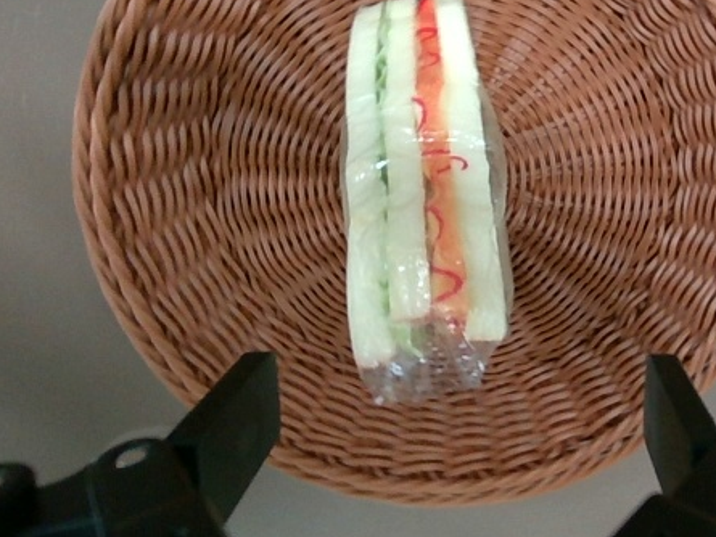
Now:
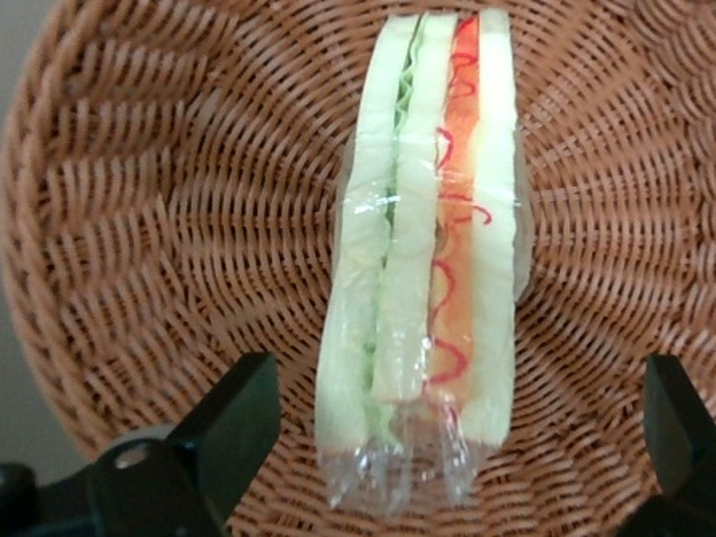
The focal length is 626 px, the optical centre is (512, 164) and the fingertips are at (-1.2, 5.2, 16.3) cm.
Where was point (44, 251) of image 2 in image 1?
[126, 261]
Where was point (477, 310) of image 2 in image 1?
[464, 239]
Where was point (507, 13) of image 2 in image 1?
out of view
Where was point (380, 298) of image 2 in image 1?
[384, 243]
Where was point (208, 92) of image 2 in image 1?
[225, 105]
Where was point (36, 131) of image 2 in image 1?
[96, 166]
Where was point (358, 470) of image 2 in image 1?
[391, 375]
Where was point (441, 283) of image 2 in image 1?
[434, 224]
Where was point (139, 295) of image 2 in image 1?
[209, 284]
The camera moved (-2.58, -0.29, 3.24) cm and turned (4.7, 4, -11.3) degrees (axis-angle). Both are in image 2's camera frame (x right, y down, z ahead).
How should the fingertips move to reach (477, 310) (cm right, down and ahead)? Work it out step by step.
Match in image 1: (464, 239)
Lens distortion: small
Without the rotation = (464, 239) rotated by (-4.7, -4, 11.3) degrees = (400, 277)
Disparity in x = 400 - 477 = -77 px
Pixels from centre = 400 - 512 = -112 px
Depth = (focal length * move right - pixels from centre * move ahead) / disparity = (626 * (-2.58) - (-112) * 3.24) / (-77) = (-1615.08 - (-362.88)) / (-77) = -1252.2 / (-77) = 16.3 cm
Right of the camera = (x - centre x) * depth / focal length = (477 - 512) * 16.3 / 626 = -0.9 cm
Down from the camera = (y - centre y) * depth / focal length = (310 - 164) * 16.3 / 626 = 3.8 cm
From the fingertips = (right, down, depth) - fingertips = (-0.9, 3.8, 16.3) - (-1.2, 5.2, 16.3) = (0.3, -1.4, 0.0) cm
Between the fingers? maybe
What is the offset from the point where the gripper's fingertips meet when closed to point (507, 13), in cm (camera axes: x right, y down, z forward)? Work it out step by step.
Match in image 1: out of view, so can't triangulate
Depth by eye ~ 24.7 cm
Right of the camera = (x - centre x) * depth / focal length = (507 - 512) * 24.7 / 626 = -0.2 cm
Down from the camera = (y - centre y) * depth / focal length = (13 - 164) * 24.7 / 626 = -6.0 cm
From the fingertips = (right, down, depth) - fingertips = (-0.2, -6.0, 24.7) - (-1.2, 5.2, 16.3) = (1.0, -11.2, 8.4) cm
Between the fingers? no
